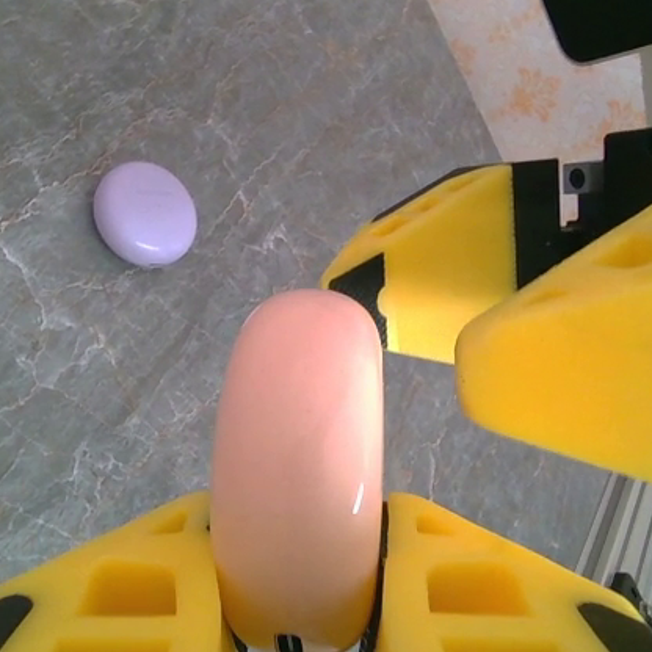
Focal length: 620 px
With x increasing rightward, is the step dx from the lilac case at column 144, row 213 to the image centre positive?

yes

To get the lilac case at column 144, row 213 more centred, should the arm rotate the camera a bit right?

no

